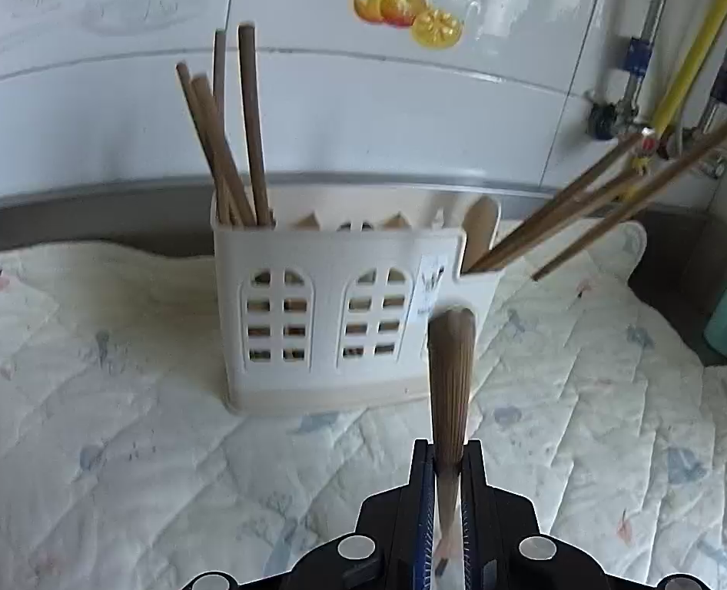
1. does the white holder seen at column 323, row 314 sit further than 0.42 m away from the lens
(Y/N)
N
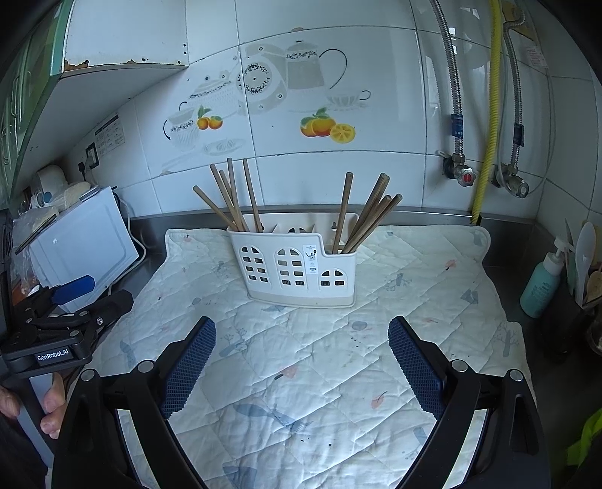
2. does the white plastic utensil holder seen at column 298, row 265 sit further than 0.6 m away from the lens
(Y/N)
N
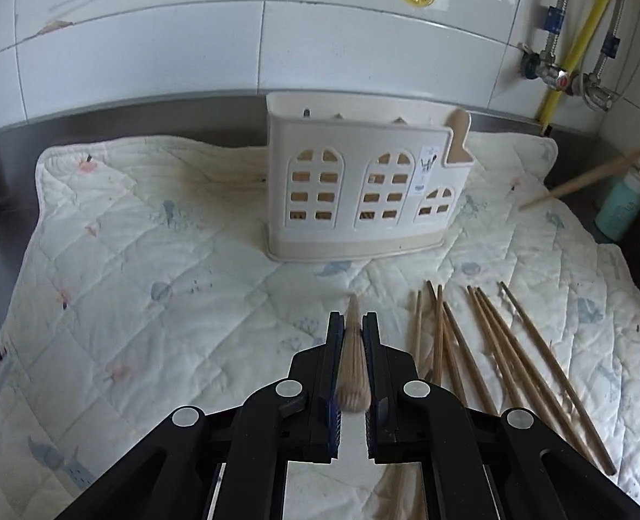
3. does the cream utensil holder seen at column 363, row 191 sit further than 0.1 m away from the lens
(Y/N)
Y
